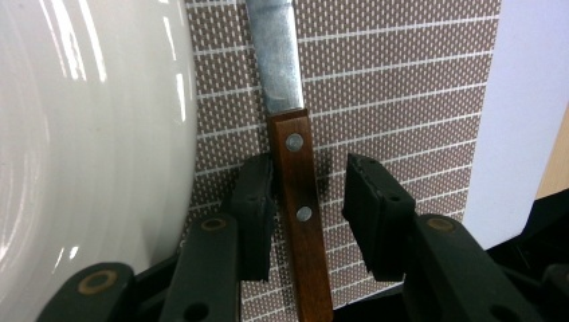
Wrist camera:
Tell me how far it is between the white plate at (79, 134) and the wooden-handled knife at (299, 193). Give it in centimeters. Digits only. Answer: 5.7
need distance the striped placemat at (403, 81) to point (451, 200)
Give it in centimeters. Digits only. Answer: 7.1
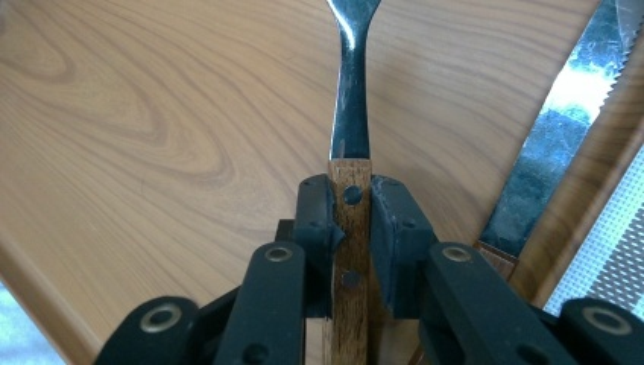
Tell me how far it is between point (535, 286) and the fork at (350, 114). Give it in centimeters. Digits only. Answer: 8.0
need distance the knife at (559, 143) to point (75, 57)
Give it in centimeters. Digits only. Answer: 25.9
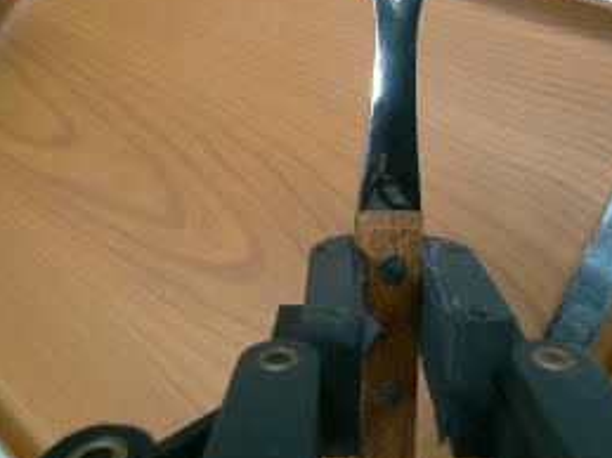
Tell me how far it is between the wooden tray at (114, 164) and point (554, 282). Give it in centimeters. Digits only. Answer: 20.3
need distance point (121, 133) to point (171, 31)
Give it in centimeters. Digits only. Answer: 5.8
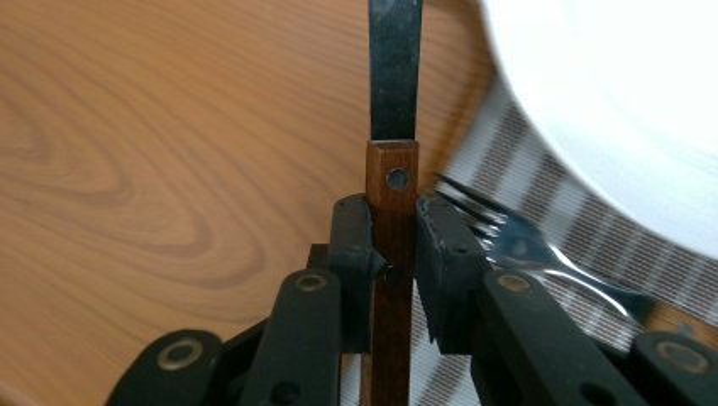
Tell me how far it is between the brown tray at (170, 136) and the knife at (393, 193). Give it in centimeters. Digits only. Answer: 13.0
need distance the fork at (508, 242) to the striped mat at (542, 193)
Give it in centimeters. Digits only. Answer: 2.5
